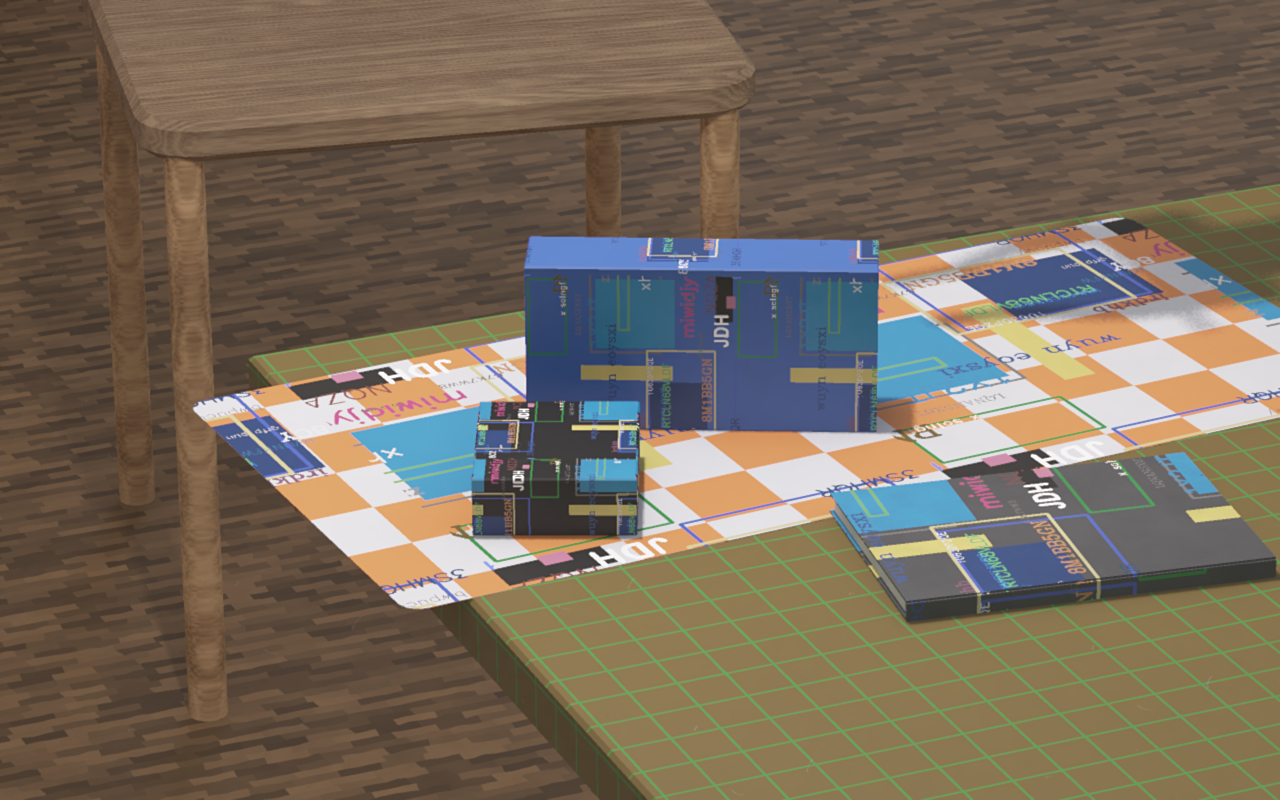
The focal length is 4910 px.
The surface at (1074, 13) is further than the book at (1049, 536) by how much?
A: 2.70 m
B: 1.83 m
A
From where the camera sits, does the surface at (702, 179) lie nearer than the box at (556, 468)?
A: Yes
B: No
B
Work out how far the surface at (608, 411) is from the camera's viewpoint.
A: 1.42 m
B: 2.32 m
B
Please tell me the depth of the surface at (1004, 658) as seen from the camera.
A: 4.20 m
B: 8.22 m
C: 2.15 m
C
